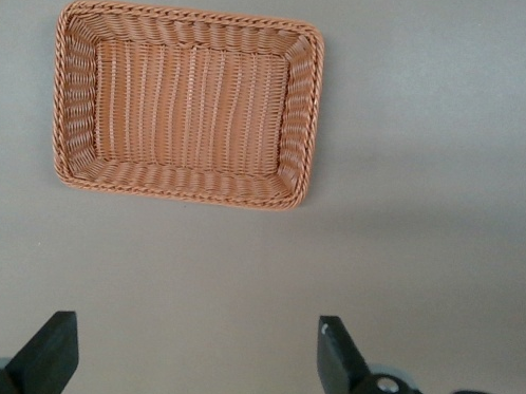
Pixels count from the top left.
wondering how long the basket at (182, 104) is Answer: 347 millimetres
